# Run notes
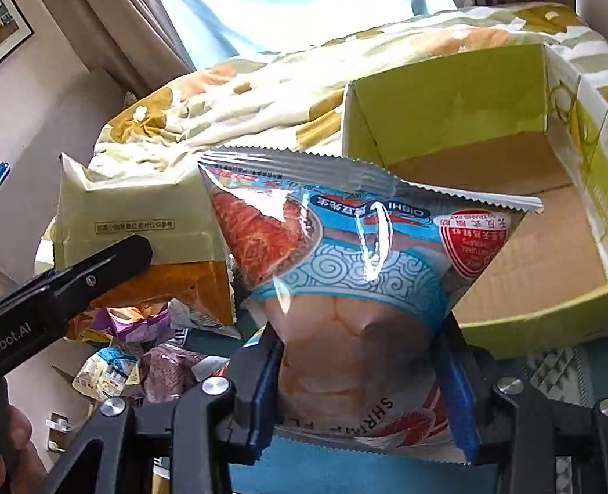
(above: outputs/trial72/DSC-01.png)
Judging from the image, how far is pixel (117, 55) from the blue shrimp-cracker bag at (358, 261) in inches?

The straight-line distance between pixel (117, 55) and the blue shrimp-cracker bag at (358, 261) is 68.6 in.

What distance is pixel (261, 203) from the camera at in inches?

The range from the camera to pixel (261, 203) is 3.9 in.

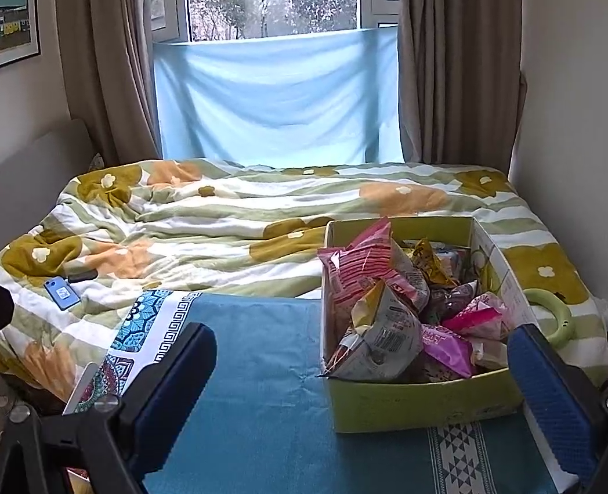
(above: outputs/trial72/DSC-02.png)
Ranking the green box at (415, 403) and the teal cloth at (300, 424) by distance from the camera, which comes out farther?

Ranking the green box at (415, 403) and the teal cloth at (300, 424) by depth, the farther comes out as the teal cloth.

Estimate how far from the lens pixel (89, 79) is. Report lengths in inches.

The estimated depth of pixel (89, 79) from the camera is 52.7 in.

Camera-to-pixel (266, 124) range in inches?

Pixel (266, 124) has a depth from the camera of 61.9 in.

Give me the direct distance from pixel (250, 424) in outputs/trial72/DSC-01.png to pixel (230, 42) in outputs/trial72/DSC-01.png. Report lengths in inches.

A string stretched from pixel (250, 424) in outputs/trial72/DSC-01.png to pixel (230, 42) in outputs/trial72/DSC-01.png would measure 65.6 in.

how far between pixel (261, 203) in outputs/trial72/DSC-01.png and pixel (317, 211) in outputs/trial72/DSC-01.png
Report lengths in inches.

The straight-line distance between pixel (261, 203) in outputs/trial72/DSC-01.png and pixel (317, 211) in outputs/trial72/DSC-01.png is 0.6 in.

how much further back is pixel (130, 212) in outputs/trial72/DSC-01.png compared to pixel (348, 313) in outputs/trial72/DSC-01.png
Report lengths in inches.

The difference in camera distance, pixel (130, 212) in outputs/trial72/DSC-01.png minus pixel (348, 313) in outputs/trial72/DSC-01.png, is 3.0 in.

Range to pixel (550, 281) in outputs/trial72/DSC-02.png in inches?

Seen from the camera, pixel (550, 281) in outputs/trial72/DSC-02.png lies at a depth of 28.6 in.

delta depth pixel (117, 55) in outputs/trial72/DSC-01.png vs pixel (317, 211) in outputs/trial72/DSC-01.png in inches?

The camera's distance to pixel (117, 55) in outputs/trial72/DSC-01.png is greater than its distance to pixel (317, 211) in outputs/trial72/DSC-01.png by 47.6 in.

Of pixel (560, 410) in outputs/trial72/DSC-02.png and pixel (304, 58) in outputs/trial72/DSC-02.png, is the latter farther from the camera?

yes

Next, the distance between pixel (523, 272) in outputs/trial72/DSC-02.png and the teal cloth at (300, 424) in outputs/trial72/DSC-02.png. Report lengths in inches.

As the crow flies, pixel (523, 272) in outputs/trial72/DSC-02.png to the teal cloth at (300, 424) in outputs/trial72/DSC-02.png is 26.8 in.

